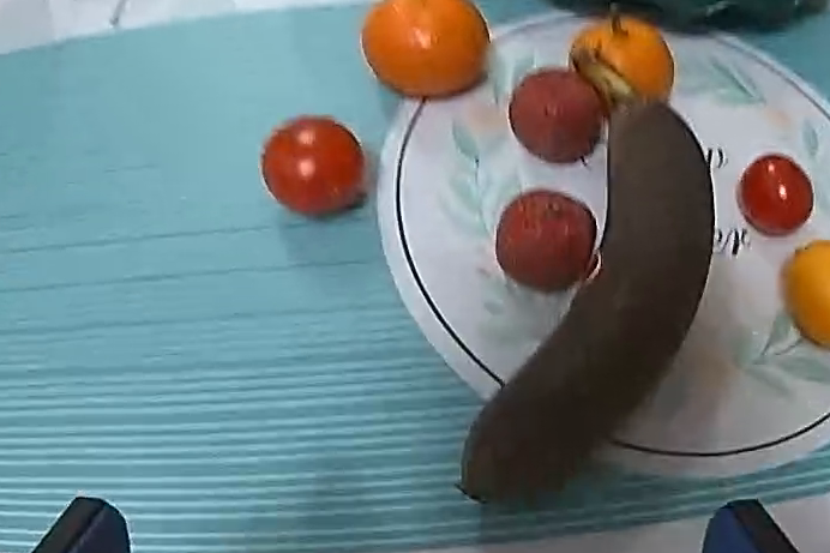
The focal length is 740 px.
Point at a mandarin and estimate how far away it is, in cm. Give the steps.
Pixel: (425, 38)
Endpoints: (361, 41), (491, 41)
Apparent span = 491 - 361 = 130 px
Actual span ≈ 4.6 cm
Distance from the camera = focal length * actual span / apparent span = 740 * 4.6 / 130 = 26.2 cm
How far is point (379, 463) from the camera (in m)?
0.203
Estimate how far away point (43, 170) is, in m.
0.260
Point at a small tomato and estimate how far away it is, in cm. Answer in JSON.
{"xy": [775, 194], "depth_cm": 22.2}
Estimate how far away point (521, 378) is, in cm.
18.9
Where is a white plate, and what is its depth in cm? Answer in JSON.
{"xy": [761, 416], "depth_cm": 20.5}
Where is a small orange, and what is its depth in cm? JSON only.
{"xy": [629, 59], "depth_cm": 24.0}
